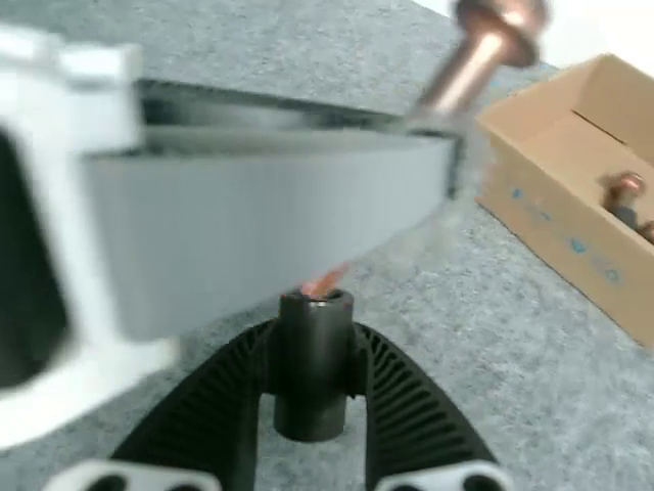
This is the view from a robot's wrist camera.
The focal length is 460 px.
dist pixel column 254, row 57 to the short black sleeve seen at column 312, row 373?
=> 322 millimeters
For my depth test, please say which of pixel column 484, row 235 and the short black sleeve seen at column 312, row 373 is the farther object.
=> Pixel column 484, row 235
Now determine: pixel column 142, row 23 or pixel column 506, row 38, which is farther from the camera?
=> Pixel column 142, row 23
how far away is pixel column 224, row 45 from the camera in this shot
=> 378 millimeters
